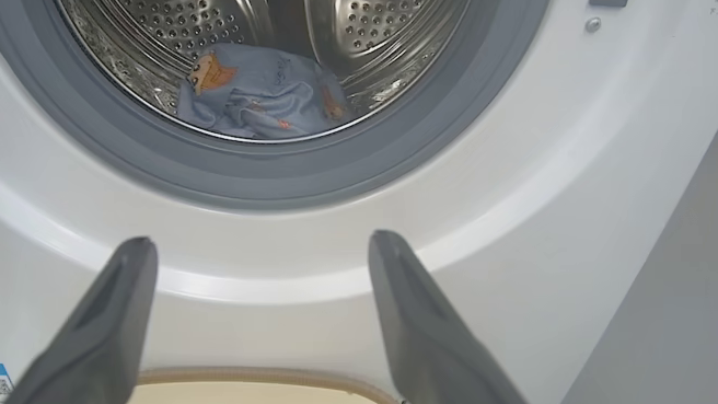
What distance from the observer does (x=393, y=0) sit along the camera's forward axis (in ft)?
1.918

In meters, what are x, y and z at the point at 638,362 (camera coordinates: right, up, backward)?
(0.314, -0.181, -0.669)

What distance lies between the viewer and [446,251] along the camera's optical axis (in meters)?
0.395

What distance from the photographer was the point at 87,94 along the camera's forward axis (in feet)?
0.992

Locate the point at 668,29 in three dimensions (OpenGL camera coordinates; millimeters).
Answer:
(169, 95, -308)

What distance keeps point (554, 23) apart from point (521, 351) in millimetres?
270

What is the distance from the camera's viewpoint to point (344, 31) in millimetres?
597

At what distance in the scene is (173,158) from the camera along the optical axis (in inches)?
13.27

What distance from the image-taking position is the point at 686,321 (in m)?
0.734

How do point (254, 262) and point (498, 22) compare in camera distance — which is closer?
point (498, 22)

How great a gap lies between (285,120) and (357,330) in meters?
0.180

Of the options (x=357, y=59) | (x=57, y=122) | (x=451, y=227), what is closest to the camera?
(x=57, y=122)

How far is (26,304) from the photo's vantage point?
1.211ft

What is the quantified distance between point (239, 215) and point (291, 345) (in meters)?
0.124

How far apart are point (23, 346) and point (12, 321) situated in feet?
0.099

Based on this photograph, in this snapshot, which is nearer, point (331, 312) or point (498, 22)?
point (498, 22)

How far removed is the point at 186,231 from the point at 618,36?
298 mm

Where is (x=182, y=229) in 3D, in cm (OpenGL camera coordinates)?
(-12.4, -2.0, -36.6)

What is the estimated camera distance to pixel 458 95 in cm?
33.0

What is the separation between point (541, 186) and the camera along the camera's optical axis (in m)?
0.369

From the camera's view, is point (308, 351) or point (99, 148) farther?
point (308, 351)

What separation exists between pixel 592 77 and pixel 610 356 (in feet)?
1.459

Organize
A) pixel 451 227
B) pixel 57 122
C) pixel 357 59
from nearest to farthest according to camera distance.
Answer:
pixel 57 122, pixel 451 227, pixel 357 59
